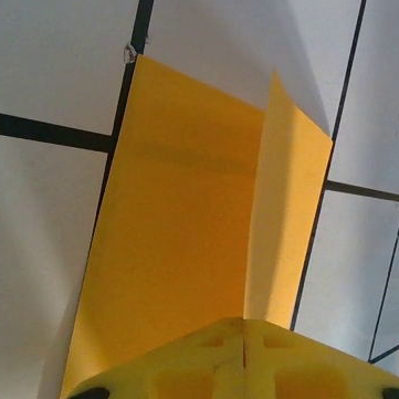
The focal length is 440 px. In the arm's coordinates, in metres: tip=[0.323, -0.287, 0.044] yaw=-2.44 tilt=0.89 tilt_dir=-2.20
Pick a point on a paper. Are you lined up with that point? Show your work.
Paper: at (200, 223)
Where the gripper would land, going straight down: (141, 289)
Offset right in the picture ≈ 0.021 m
Offset up in the picture ≈ 0.012 m
Picture right, in the arm's axes = (cos(yaw), sin(yaw)) = (cos(-2.44), sin(-2.44)) = (-0.764, -0.645)
Picture up, in the arm's axes = (-sin(yaw), cos(yaw)) = (0.645, -0.764)
Move = offset right × picture right + offset up × picture up = 0.021 × (-0.764, -0.645) + 0.012 × (0.645, -0.764) = (-0.008, -0.023) m
Goal = tip + move = (0.323, -0.287) + (-0.008, -0.023) = (0.315, -0.310) m
Distance to move = √((-0.008)² + (-0.023)²) = 0.024 m
Lined up (within 0.02 m)? 0.024 ≥ 0.02, so no
